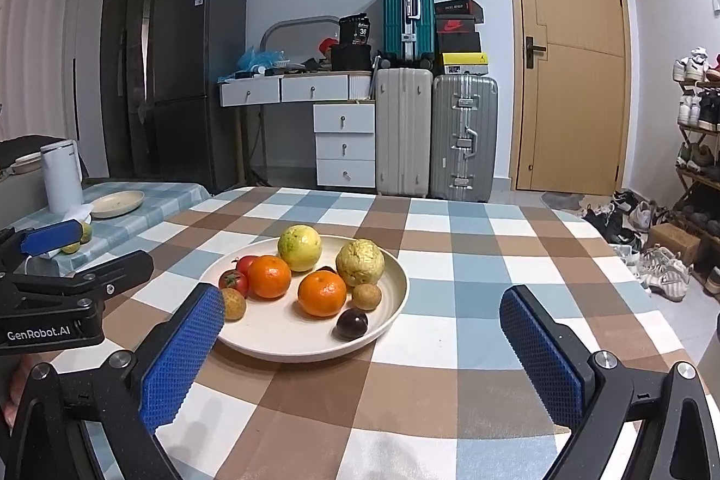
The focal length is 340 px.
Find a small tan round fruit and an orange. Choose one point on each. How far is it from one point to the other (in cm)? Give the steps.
Small tan round fruit: pixel (366, 295), depth ≈ 27.6 cm
Orange: pixel (321, 290), depth ≈ 26.7 cm
Difference in the image plane ≈ 3.8 cm
Depth difference = 27.6 − 26.7 = 0.9 cm
Distance = √(difference in the image plane² + depth difference²) = √(3.8² + 0.9²) = 3.9 cm
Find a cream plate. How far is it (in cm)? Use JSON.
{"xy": [275, 329], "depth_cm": 25.8}
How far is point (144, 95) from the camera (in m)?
2.066
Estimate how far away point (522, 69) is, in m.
1.921
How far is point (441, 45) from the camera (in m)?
1.680
